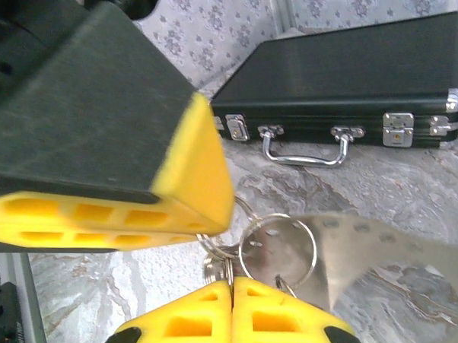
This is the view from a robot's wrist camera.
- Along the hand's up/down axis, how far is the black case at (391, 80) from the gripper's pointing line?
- Up by 37 mm
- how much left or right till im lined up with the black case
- Right by 171 mm
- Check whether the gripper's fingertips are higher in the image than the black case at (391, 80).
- Nope
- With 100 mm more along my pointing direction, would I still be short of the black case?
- Yep
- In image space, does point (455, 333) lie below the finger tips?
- Yep
